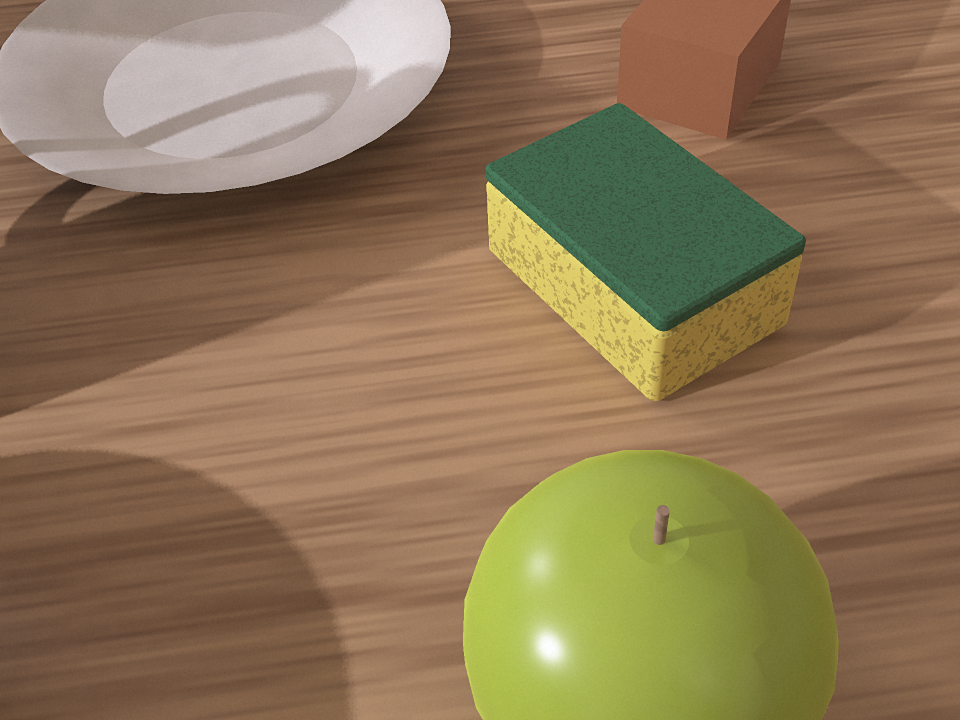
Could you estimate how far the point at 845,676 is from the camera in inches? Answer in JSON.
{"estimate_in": 11.3}
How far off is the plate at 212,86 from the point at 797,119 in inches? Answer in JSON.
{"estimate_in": 9.2}
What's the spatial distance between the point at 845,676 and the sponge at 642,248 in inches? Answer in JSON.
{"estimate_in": 5.2}
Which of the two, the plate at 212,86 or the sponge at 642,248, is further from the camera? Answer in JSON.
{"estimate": "plate"}
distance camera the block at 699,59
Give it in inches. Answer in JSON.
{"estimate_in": 16.4}
